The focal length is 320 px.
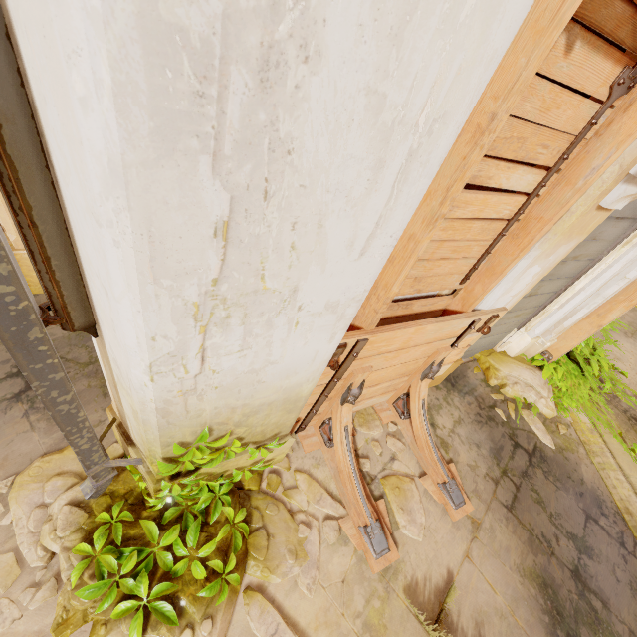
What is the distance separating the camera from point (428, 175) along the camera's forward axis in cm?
109

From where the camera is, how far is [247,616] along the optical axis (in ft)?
7.58

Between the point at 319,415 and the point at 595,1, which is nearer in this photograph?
the point at 595,1

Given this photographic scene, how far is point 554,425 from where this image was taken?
15.0ft

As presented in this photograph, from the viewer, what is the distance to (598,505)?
3.89m

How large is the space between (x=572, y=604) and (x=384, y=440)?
223 cm

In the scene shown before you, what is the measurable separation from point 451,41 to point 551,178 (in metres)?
1.91

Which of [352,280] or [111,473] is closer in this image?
[352,280]

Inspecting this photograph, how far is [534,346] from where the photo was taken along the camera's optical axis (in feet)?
16.4

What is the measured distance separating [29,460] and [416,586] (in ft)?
11.1

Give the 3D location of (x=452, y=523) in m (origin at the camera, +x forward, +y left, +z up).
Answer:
(3.22, -1.35, -2.07)

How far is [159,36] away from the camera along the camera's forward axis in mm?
570

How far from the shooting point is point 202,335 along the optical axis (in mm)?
1248

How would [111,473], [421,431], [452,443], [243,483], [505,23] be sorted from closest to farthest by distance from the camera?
[505,23]
[111,473]
[243,483]
[421,431]
[452,443]

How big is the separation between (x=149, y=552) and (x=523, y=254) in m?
3.53

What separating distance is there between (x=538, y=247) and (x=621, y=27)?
1370mm

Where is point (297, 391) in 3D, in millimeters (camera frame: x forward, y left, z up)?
(2057, 138, -472)

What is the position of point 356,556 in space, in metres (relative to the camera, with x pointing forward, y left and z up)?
(2.78, -0.33, -2.08)

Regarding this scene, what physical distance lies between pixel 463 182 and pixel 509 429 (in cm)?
391

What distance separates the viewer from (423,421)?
11.6 ft

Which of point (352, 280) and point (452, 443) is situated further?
point (452, 443)

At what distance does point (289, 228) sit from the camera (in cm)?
102

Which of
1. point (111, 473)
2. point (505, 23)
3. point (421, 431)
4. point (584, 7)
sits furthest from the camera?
point (421, 431)
